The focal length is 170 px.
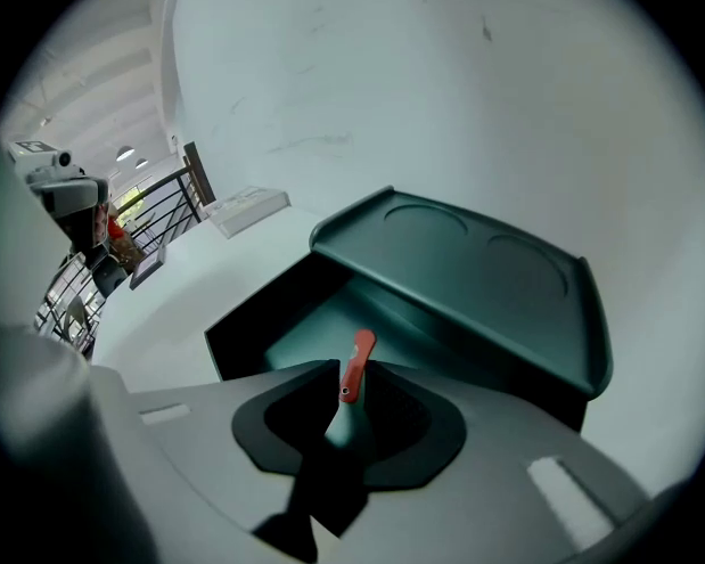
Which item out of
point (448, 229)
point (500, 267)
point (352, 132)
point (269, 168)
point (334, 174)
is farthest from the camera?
point (269, 168)

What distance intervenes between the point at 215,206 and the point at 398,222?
524 mm

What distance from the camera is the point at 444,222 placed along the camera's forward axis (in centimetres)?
14.6

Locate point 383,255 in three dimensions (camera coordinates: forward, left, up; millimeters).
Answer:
(129, -23, 20)

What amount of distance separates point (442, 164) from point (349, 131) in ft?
0.431

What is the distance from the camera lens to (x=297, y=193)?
342 millimetres

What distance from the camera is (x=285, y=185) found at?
1.157 ft

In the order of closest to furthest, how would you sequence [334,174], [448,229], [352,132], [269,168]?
[448,229] → [352,132] → [334,174] → [269,168]

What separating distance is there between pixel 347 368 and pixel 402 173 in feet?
0.717

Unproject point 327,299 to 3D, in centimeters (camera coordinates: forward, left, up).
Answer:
(18.6, 2.7, -1.9)

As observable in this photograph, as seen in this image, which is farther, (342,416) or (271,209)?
(271,209)

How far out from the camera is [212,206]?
1.321 ft

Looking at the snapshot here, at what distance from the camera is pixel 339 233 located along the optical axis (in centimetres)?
15.2

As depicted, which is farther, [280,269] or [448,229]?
[280,269]

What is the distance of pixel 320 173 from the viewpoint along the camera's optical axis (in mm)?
265

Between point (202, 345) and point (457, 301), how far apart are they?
26.2 cm

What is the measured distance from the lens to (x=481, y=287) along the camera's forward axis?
100 millimetres

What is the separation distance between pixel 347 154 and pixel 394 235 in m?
0.161

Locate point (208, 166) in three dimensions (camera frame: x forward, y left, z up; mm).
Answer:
(725, 856, 678)

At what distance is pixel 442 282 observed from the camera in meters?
0.107

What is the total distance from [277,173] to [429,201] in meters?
0.357

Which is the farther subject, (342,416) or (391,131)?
(391,131)

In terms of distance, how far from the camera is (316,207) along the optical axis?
332 millimetres
